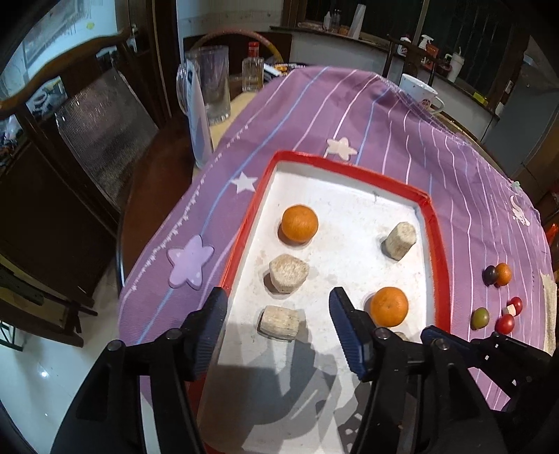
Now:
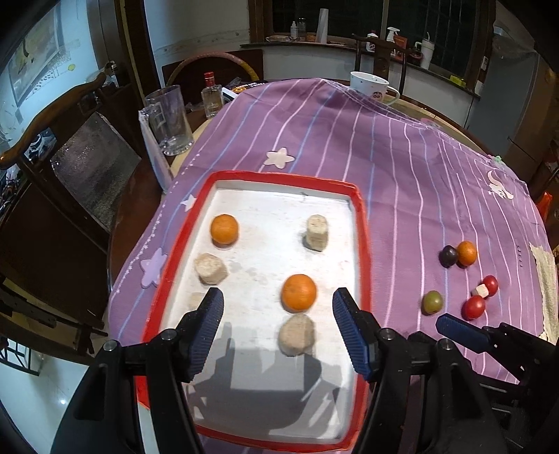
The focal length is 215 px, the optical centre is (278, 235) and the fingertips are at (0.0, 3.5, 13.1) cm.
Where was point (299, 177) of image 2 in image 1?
[377, 175]
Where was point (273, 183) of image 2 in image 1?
[347, 176]
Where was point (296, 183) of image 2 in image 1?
[372, 181]
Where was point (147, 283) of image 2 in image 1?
[178, 280]
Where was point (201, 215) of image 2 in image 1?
[262, 201]
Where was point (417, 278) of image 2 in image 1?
[468, 295]
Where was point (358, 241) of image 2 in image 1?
[431, 254]
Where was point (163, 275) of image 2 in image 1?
[212, 276]
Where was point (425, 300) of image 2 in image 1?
[475, 316]
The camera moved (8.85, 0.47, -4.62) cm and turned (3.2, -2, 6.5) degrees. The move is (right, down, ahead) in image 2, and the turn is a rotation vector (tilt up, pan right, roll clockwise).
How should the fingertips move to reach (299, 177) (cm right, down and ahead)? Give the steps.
Same point in image 1: (377, 175)
Lens distortion: too large to triangulate
Depth by eye ≈ 27.2 cm
Right of the camera ≈ 2.8 cm
Down from the camera ≈ -7.5 cm
From the fingertips = (right, down, depth) − fingertips = (2.8, -7.5, 27.2) − (0.0, 3.5, 13.1) = (2.8, -11.0, 14.1) cm
Between the fingers? no
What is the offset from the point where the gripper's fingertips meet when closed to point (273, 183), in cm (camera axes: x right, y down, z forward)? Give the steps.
Same point in image 1: (347, 176)
Lens distortion: small
With the camera's turn undone = (347, 176) rotated by (-3.2, 2, -6.5) degrees = (348, 180)
Shift in x = 348 − 273 = 75 px
Pixels from centre = 348 − 278 = 70 px
Depth = (focal length × move right − pixels from centre × move ahead) / shift = (215 × 8.85 − 70 × (-4.62)) / 75 = (1902.75 − (-323.4)) / 75 = 2226.15 / 75 = 29.7 cm
Right of the camera ≈ -0.6 cm
Down from the camera ≈ -7.3 cm
From the fingertips = (right, down, depth) − fingertips = (-0.6, -7.3, 29.7) − (0.0, 3.5, 13.1) = (-0.6, -10.8, 16.6) cm
Between the fingers? no
